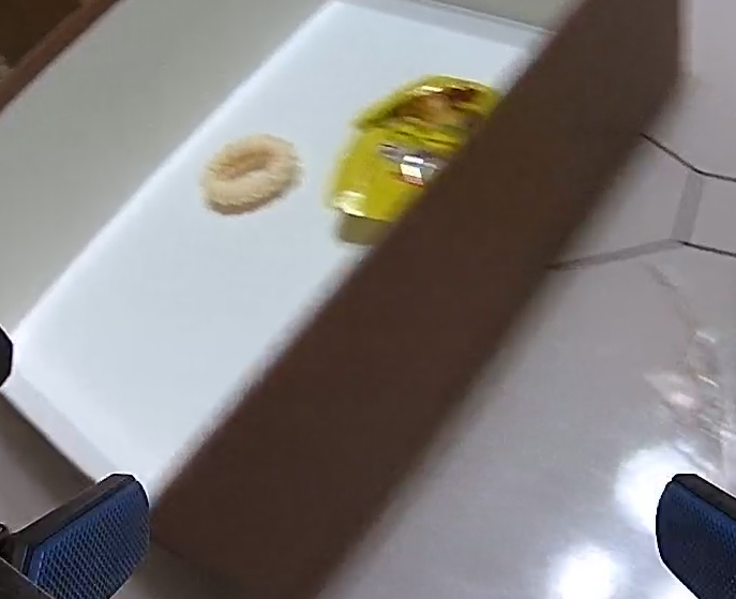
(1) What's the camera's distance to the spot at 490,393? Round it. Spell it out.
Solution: Thirteen inches.
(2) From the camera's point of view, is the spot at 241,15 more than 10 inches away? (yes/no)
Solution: Yes.
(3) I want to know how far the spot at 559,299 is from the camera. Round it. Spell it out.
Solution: Fourteen inches.
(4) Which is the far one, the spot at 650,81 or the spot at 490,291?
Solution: The spot at 650,81.
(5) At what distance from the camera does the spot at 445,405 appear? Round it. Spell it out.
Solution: Twelve inches.
